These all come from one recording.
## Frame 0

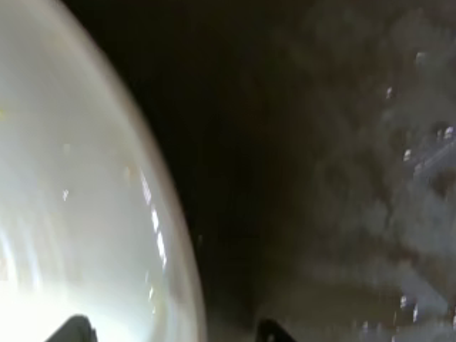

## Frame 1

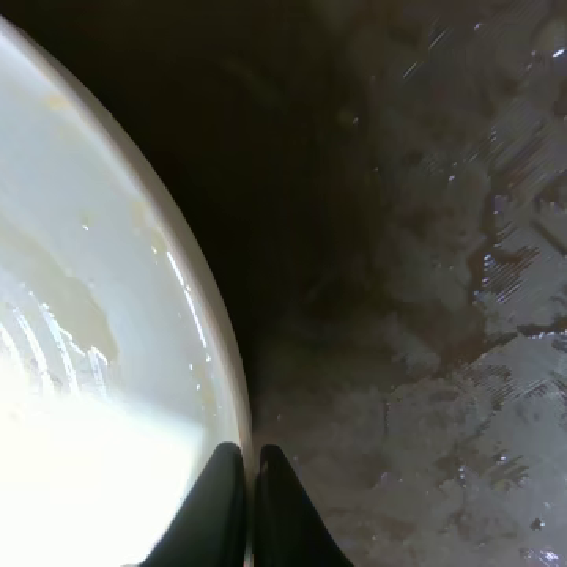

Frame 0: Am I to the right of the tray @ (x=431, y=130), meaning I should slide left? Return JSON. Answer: {"estimate": false}
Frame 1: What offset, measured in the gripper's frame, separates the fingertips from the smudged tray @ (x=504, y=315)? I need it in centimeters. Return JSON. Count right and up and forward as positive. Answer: {"right_cm": 4.3, "up_cm": 3.1, "forward_cm": 0.2}
